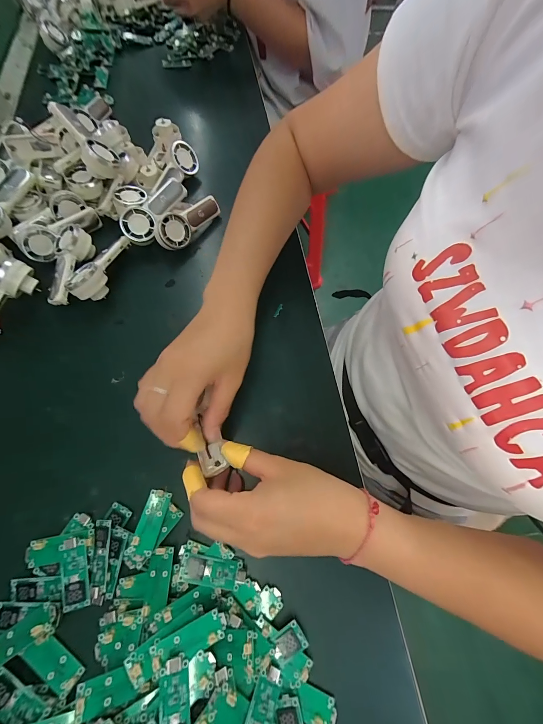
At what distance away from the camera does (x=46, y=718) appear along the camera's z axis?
0.634ft

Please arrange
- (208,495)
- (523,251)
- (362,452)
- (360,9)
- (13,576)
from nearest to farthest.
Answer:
(523,251)
(208,495)
(13,576)
(362,452)
(360,9)

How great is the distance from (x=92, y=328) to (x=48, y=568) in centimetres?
22.1

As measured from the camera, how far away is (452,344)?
0.568ft

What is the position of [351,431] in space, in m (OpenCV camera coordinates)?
(0.099, 0.087, 0.363)

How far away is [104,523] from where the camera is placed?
0.24m

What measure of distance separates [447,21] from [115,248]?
1.091 ft

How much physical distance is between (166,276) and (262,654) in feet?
1.19

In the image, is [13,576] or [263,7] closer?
[13,576]

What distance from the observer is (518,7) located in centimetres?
14.1

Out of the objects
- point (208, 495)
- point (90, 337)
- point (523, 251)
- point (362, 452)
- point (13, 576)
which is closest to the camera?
point (523, 251)

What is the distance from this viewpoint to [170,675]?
19.3cm

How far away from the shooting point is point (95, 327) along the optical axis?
1.057 ft

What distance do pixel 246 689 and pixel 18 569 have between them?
193 mm

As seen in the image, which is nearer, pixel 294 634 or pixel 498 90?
pixel 498 90

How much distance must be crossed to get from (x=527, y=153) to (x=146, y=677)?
14.78 inches

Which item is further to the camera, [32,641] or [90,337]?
[90,337]

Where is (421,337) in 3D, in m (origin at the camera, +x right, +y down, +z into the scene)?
(0.101, -0.017, 0.196)

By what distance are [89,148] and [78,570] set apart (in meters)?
0.42

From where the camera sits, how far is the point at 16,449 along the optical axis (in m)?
0.28

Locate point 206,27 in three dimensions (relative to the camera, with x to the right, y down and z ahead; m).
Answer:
(-0.125, -0.642, 0.558)

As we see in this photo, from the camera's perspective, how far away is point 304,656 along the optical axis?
0.21m

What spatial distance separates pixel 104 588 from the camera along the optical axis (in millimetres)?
221
